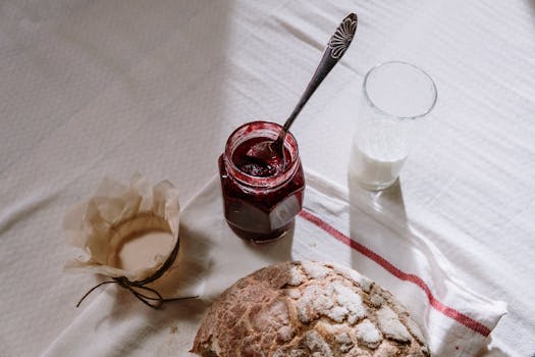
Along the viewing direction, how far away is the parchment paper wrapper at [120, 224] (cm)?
I'd say 73.1 centimeters.
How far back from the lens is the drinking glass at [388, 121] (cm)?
72.5 centimeters.
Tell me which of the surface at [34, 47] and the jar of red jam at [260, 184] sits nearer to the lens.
That's the jar of red jam at [260, 184].
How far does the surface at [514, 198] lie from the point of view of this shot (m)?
Around 0.771 meters.
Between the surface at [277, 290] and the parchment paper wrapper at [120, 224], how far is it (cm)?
About 16.0 centimeters, straight-line.
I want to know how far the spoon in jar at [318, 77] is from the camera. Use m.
About 0.685 meters from the camera.
